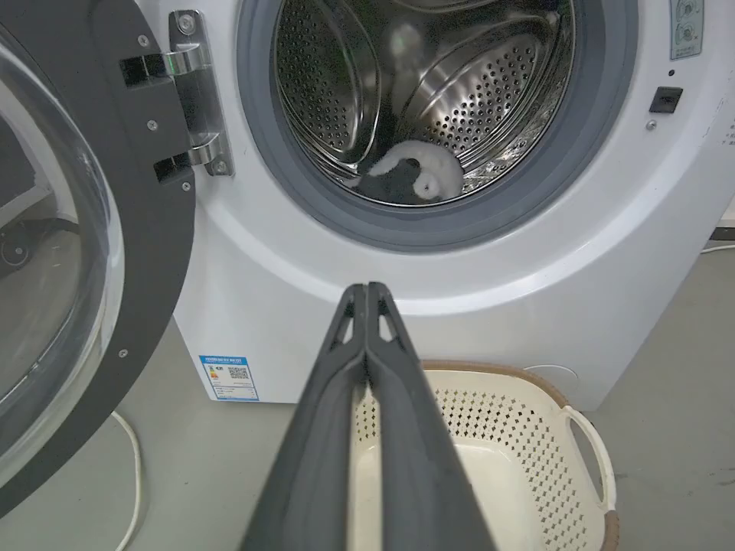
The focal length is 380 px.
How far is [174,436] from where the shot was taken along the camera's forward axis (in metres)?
0.575

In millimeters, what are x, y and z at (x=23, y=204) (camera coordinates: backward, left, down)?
(-229, 222, -46)

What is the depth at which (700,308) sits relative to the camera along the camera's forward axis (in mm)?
787

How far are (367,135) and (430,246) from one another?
38.1 centimetres

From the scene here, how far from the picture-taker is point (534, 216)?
396 millimetres

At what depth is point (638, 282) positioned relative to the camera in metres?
0.415

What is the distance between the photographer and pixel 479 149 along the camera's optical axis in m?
0.714

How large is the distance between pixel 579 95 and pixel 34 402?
0.496m

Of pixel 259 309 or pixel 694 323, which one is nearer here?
pixel 259 309

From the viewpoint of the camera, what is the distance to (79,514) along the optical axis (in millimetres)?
488

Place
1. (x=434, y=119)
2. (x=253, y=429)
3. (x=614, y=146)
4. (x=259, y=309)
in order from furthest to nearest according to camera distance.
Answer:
(x=434, y=119), (x=253, y=429), (x=259, y=309), (x=614, y=146)

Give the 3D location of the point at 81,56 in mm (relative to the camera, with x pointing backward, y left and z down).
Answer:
(-222, 180, -138)

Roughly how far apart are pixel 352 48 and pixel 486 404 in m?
0.607

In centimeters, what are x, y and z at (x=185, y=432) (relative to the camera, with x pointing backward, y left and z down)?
(-58.1, 28.5, 24.6)

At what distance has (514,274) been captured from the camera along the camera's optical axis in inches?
17.17

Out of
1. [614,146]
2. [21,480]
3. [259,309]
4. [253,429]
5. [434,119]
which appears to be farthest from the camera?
[434,119]

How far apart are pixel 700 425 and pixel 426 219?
0.574 m

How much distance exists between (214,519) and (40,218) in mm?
439

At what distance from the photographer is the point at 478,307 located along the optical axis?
448mm

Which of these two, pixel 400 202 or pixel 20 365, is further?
pixel 400 202

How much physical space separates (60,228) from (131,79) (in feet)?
0.389

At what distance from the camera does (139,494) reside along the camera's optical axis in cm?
50.5

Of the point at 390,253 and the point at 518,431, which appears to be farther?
the point at 518,431
